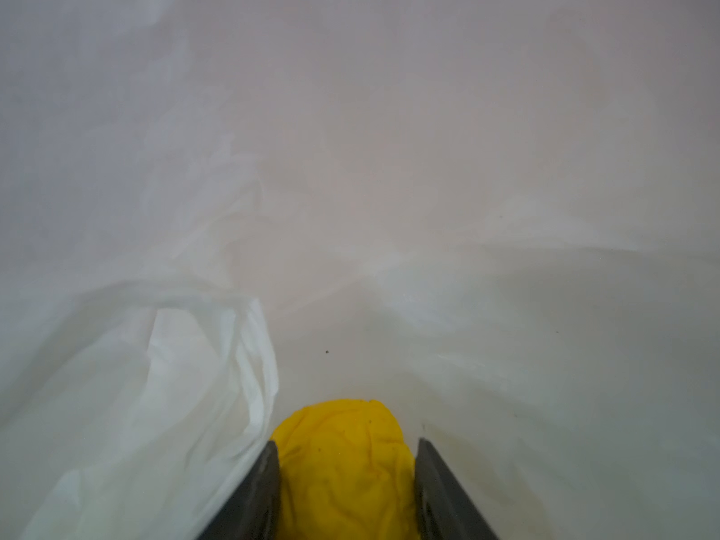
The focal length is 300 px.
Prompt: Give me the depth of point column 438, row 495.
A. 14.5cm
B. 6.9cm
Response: B. 6.9cm

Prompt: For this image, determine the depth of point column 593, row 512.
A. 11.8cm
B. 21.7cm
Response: A. 11.8cm

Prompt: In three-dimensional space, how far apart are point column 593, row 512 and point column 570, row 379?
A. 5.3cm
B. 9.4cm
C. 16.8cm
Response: A. 5.3cm

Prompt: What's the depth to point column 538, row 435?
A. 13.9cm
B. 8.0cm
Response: A. 13.9cm

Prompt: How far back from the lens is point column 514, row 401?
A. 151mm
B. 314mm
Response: A. 151mm

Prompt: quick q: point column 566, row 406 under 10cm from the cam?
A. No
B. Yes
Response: A. No

